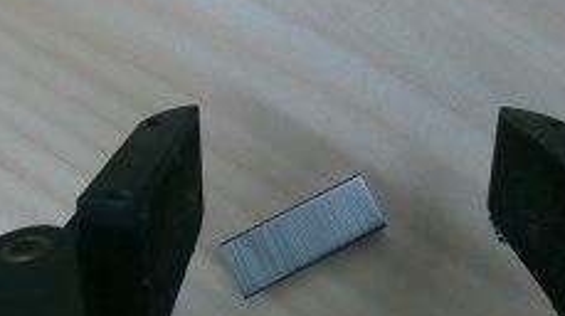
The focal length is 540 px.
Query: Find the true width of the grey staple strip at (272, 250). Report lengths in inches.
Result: 0.5 inches
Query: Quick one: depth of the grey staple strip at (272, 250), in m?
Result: 0.115 metres
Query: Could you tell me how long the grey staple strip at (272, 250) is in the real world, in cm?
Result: 3.3 centimetres
